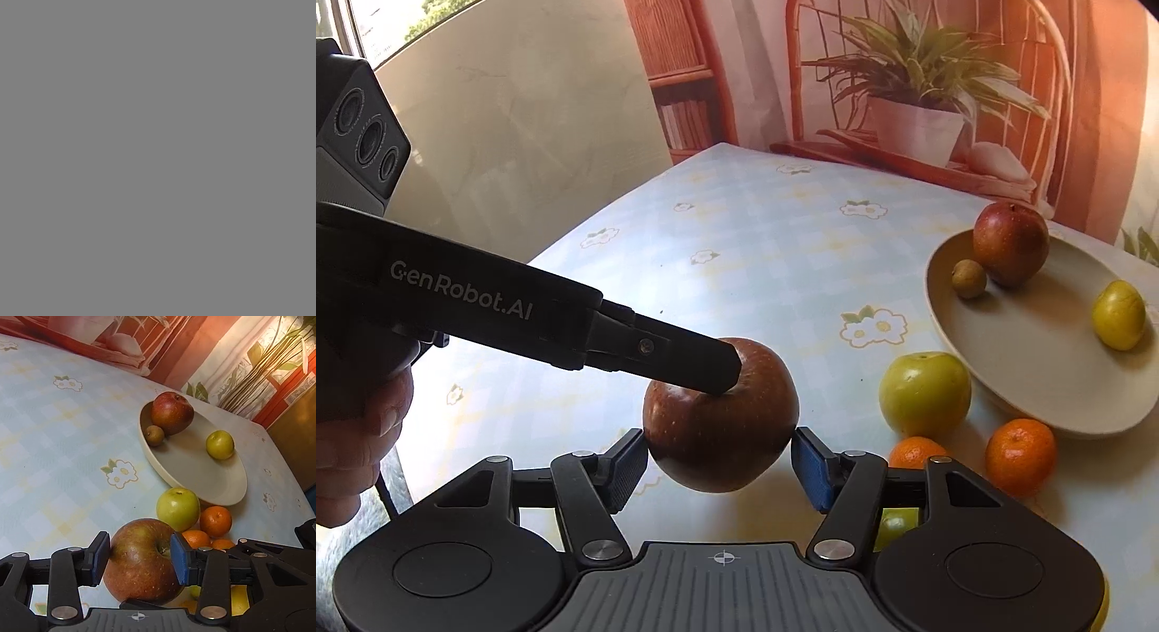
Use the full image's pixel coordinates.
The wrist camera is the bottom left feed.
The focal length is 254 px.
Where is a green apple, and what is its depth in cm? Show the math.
Position in the image: (178, 509)
Edge pixels: (160, 495), (197, 520)
Size in the image = sqrt((197 - 160)**2 + (520 - 495)**2) = 45 px
Actual size ~ 4.7 cm
Distance from the camera = focal length * actual size / size in the image = 254 * 4.7 / 45 = 26.5 cm
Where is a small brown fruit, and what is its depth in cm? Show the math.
Position in the image: (155, 434)
Edge pixels: (150, 425), (158, 445)
Size in the image = sqrt((158 - 150)**2 + (445 - 425)**2) = 22 px
Actual size ~ 2.9 cm
Distance from the camera = focal length * actual size / size in the image = 254 * 2.9 / 22 = 33.5 cm
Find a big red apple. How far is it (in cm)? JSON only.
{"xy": [142, 562], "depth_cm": 14.1}
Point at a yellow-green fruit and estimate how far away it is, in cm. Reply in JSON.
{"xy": [220, 445], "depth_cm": 38.4}
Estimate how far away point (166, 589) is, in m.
0.14
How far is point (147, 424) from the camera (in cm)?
34.2
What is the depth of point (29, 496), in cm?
21.7
